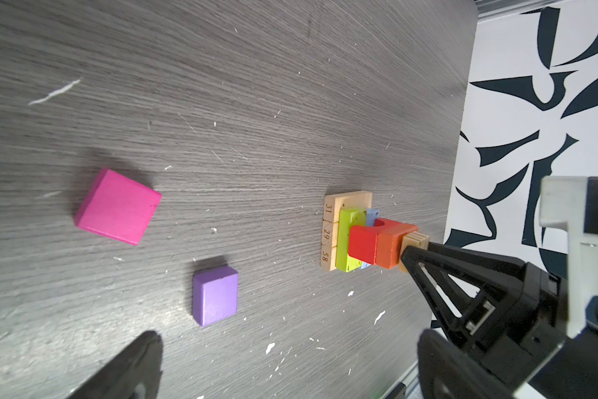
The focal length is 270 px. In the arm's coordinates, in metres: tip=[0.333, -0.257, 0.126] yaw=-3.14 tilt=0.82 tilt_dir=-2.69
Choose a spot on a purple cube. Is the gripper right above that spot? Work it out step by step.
Purple cube: pixel (215, 296)
Going straight down, the gripper lands at: (163, 259)
Gap right in the image ≈ 0.028 m
Gap up in the image ≈ -0.028 m
Image right, in the arm's axes = (cos(yaw), sin(yaw)) = (cos(-3.14), sin(-3.14)) = (-1.000, -0.002)
Image up, in the arm's axes = (-sin(yaw), cos(yaw)) = (0.002, -1.000)
Move = gap right × image right + gap up × image up = 0.028 × (-1.000, -0.002) + (-0.028) × (0.002, -1.000) = (-0.028, 0.028) m
New position = tip + move = (0.333, -0.257) + (-0.028, 0.028) = (0.305, -0.229) m
Distance to move = √((-0.028)² + 0.028²) = 0.040 m
Lined up (within 0.02 m)? 0.040 ≥ 0.02, so no
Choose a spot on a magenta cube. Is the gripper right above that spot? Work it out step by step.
Magenta cube: pixel (117, 207)
Going straight down, the gripper lands at: (163, 259)
Gap right in the image ≈ -0.026 m
Gap up in the image ≈ 0.038 m
Image right, in the arm's axes = (cos(yaw), sin(yaw)) = (cos(-3.14), sin(-3.14)) = (-1.000, -0.002)
Image up, in the arm's axes = (-sin(yaw), cos(yaw)) = (0.002, -1.000)
Move = gap right × image right + gap up × image up = -0.026 × (-1.000, -0.002) + 0.038 × (0.002, -1.000) = (0.026, -0.038) m
New position = tip + move = (0.333, -0.257) + (0.026, -0.038) = (0.359, -0.295) m
Distance to move = √(0.026² + (-0.038)²) = 0.046 m
Lined up (within 0.02 m)? 0.046 ≥ 0.02, so no
